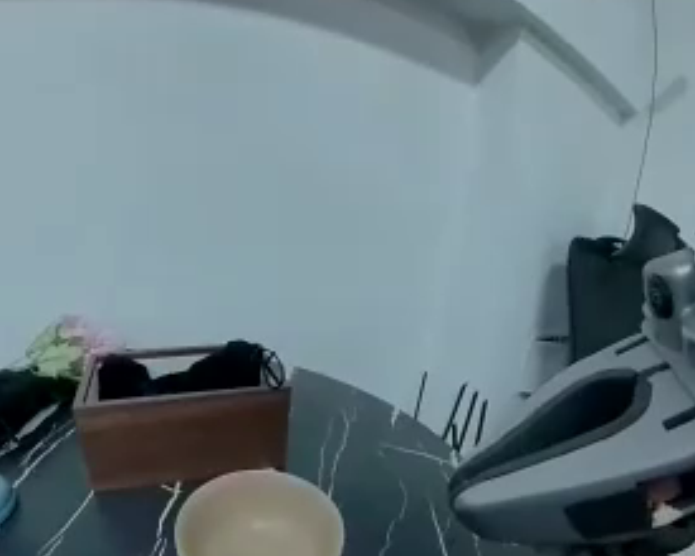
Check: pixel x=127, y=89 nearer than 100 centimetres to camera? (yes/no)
yes

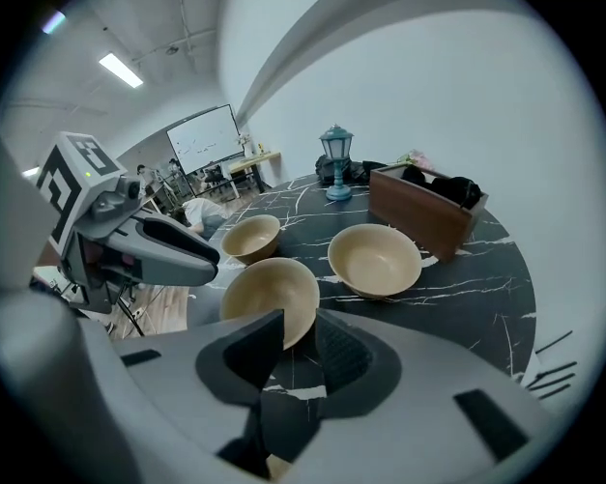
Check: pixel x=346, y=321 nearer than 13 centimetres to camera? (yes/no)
yes

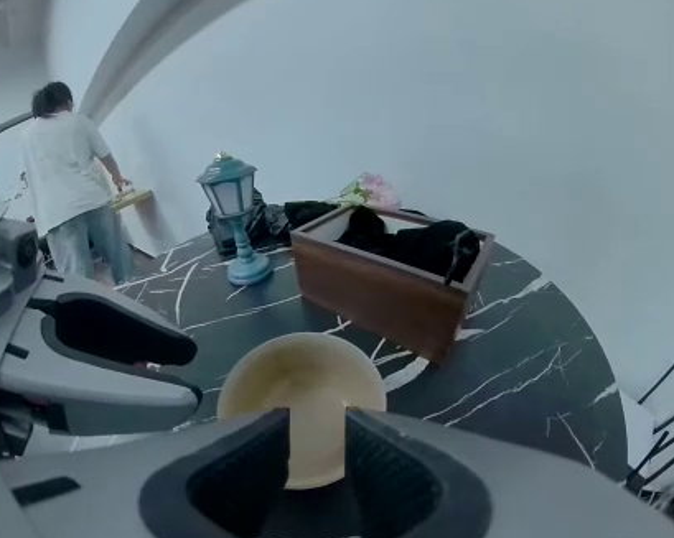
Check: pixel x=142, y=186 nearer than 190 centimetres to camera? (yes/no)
yes

